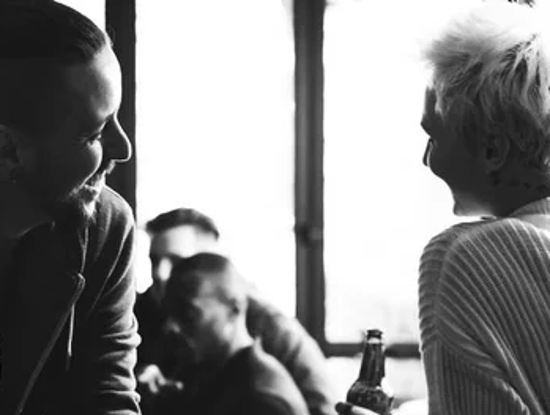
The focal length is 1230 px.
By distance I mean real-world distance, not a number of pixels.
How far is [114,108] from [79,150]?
61 millimetres

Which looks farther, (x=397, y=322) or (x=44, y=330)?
(x=397, y=322)

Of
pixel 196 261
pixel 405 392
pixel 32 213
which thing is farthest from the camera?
pixel 405 392

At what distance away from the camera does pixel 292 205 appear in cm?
512

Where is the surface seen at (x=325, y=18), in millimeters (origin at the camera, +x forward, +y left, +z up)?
(5067, -204, 769)

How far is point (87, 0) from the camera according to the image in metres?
5.00

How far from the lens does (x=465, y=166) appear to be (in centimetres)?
159

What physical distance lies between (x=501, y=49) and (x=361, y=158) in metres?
3.63

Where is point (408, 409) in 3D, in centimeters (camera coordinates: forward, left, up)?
(284, -31, -47)

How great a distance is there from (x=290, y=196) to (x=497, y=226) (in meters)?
3.71

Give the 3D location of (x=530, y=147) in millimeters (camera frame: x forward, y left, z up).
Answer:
(1549, -317, 74)

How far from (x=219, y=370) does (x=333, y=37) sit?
2428mm

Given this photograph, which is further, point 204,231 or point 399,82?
point 399,82

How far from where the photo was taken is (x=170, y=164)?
16.8ft

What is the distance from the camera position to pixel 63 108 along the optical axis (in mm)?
1247

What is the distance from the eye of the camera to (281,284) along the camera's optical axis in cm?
513

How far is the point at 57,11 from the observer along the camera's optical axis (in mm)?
1260

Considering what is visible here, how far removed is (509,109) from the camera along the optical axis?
1547mm

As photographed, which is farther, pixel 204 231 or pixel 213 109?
pixel 213 109

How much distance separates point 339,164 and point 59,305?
3.88 metres

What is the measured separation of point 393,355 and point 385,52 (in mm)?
1253

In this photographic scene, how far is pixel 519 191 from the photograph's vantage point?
1.57m

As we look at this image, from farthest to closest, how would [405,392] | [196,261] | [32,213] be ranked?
[405,392] → [196,261] → [32,213]
